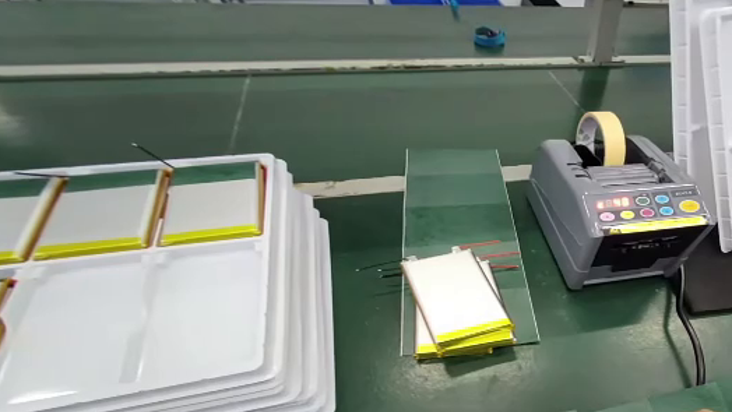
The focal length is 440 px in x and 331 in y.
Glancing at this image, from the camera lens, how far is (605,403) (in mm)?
289

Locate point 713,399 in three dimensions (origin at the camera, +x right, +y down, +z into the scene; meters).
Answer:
(0.260, 0.198, 0.251)

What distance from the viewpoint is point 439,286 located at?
38.0 centimetres

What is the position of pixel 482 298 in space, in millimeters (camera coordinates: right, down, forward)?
(88, 98, 360)

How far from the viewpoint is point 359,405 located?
352 mm

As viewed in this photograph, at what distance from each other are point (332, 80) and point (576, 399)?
0.79 meters

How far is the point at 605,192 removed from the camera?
328mm

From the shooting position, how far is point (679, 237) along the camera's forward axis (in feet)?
1.02

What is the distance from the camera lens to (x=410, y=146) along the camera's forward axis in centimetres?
70.0

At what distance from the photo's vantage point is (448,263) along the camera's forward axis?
404 millimetres

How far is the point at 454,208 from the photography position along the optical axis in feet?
1.78

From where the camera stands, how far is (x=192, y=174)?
48.9 cm

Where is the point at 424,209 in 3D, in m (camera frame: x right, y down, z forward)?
(0.063, 0.003, 0.550)

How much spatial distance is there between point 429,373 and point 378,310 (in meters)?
0.10
